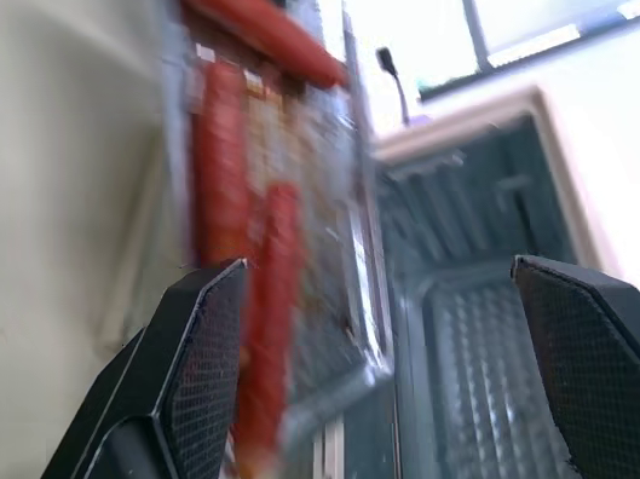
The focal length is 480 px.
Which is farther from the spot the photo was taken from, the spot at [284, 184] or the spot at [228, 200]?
The spot at [284, 184].

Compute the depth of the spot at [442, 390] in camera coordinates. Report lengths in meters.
0.410m.

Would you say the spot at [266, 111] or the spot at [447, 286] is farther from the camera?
The spot at [447, 286].

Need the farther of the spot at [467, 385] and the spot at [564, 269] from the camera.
The spot at [467, 385].

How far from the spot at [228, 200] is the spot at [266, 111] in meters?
0.055m.

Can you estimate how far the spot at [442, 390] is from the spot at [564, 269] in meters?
0.349m.

